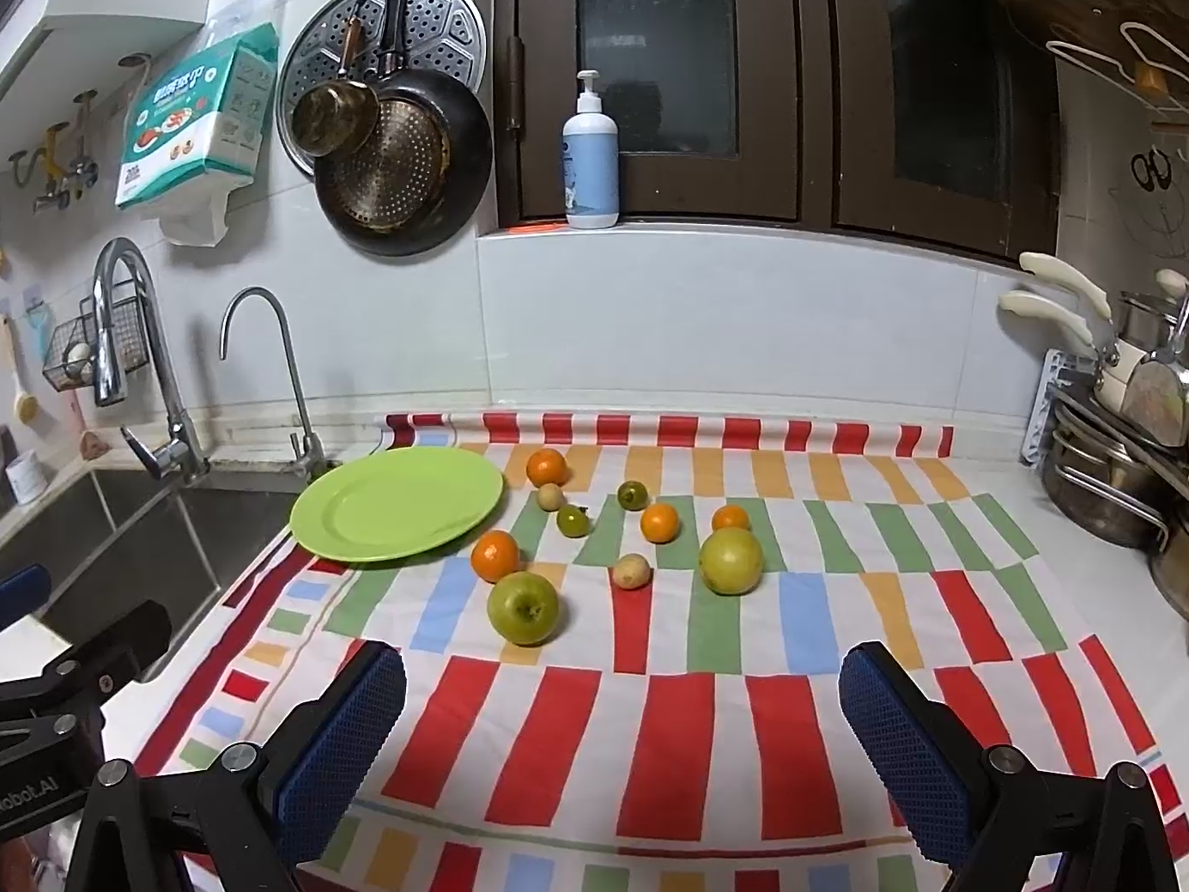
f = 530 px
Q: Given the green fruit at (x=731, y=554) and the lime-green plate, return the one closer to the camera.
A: the green fruit
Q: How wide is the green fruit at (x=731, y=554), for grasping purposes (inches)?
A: 1.9 inches
